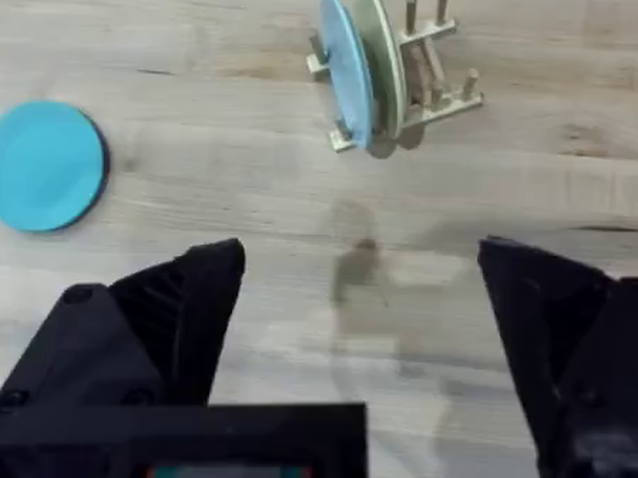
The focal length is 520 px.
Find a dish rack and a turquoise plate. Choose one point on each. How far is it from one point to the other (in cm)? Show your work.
Dish rack: pixel (437, 64), depth ≈ 43.3 cm
Turquoise plate: pixel (39, 165), depth ≈ 45.6 cm
Gap across the image ≈ 35.5 cm
Depth gap = 45.6 − 43.3 = 2.3 cm
Straight-line distance = √(gap across the image² + depth gap²) = √(35.5² + 2.3²) = 35.6 cm
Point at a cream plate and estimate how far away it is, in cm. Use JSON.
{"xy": [375, 51], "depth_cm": 34.3}
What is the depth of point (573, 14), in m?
0.437
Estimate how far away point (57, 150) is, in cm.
45.5
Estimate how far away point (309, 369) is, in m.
0.429
